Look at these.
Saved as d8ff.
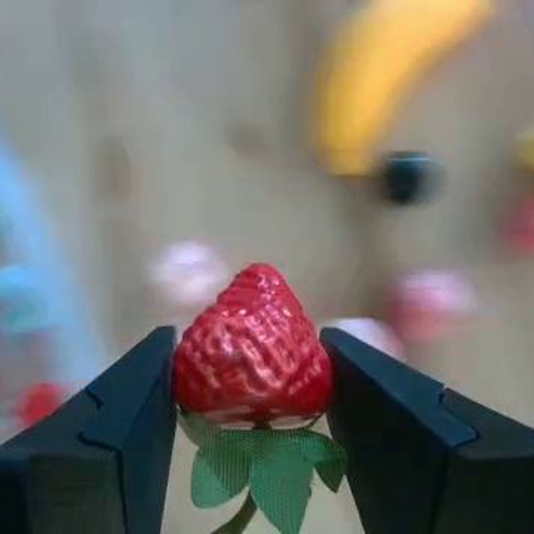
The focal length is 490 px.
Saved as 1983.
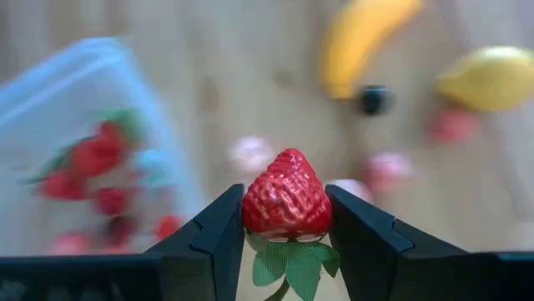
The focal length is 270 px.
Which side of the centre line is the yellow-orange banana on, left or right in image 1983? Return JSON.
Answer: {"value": "right"}
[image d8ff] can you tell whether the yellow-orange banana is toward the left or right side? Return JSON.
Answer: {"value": "right"}
